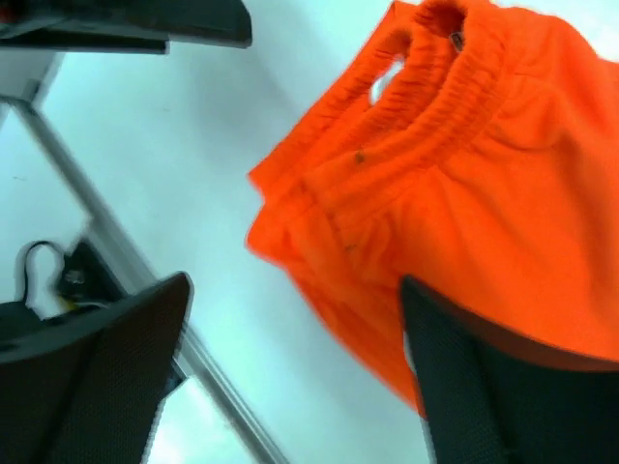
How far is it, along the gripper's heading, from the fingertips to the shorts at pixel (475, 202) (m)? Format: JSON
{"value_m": 0.080}
